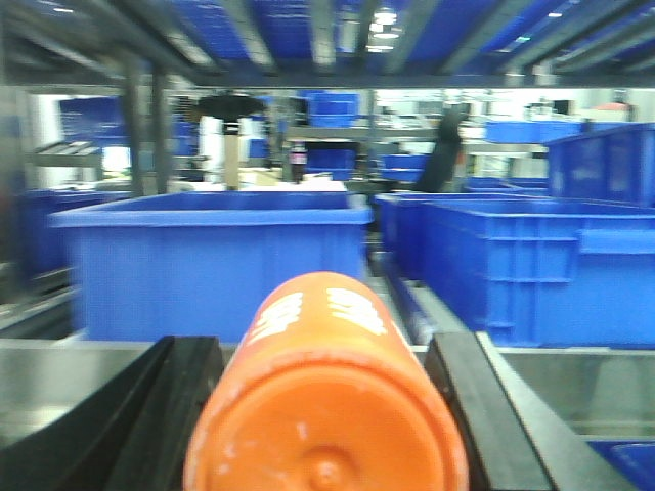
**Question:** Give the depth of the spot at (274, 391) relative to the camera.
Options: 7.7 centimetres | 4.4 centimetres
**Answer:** 7.7 centimetres

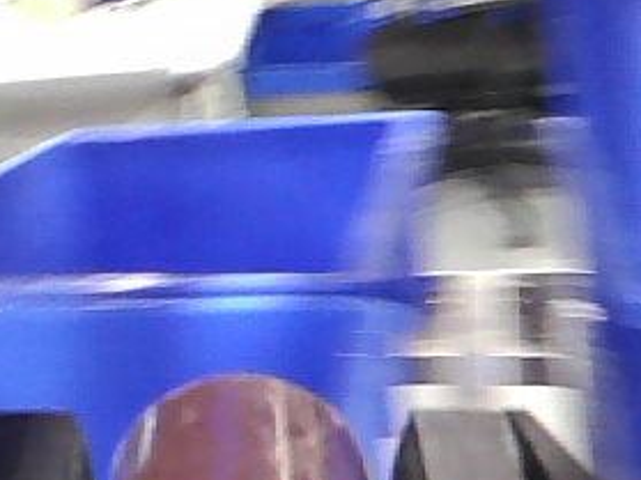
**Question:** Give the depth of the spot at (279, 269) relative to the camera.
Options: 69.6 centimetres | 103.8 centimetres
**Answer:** 103.8 centimetres

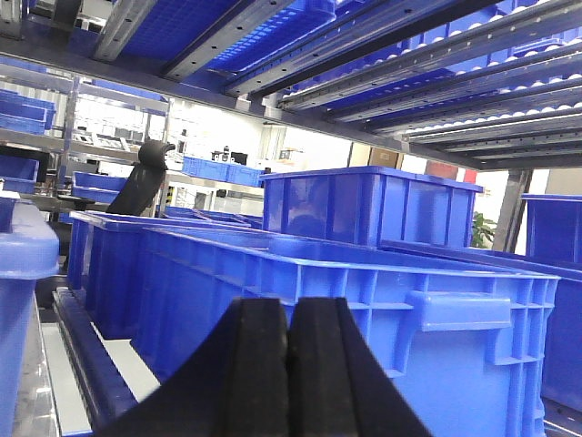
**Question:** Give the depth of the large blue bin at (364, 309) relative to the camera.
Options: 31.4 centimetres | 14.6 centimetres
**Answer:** 31.4 centimetres

